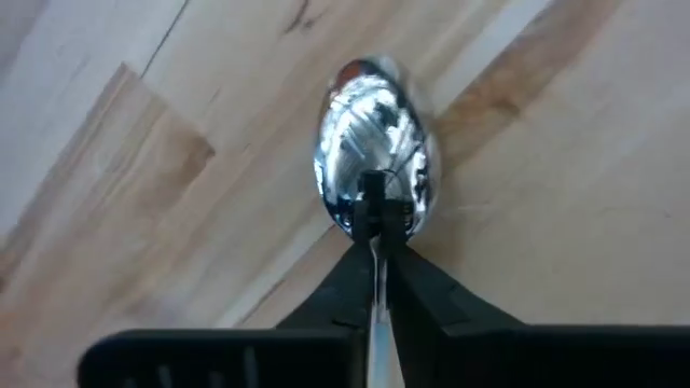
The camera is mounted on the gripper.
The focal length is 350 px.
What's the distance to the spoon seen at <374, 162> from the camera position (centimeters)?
Roughly 8.9 cm
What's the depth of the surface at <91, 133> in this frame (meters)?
Roughly 0.116 m
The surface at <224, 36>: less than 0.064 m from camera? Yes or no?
No
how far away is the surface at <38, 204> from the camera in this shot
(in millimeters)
Roughly 123 mm
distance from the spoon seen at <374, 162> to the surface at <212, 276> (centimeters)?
Roughly 6.9 cm
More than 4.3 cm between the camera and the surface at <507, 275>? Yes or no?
Yes
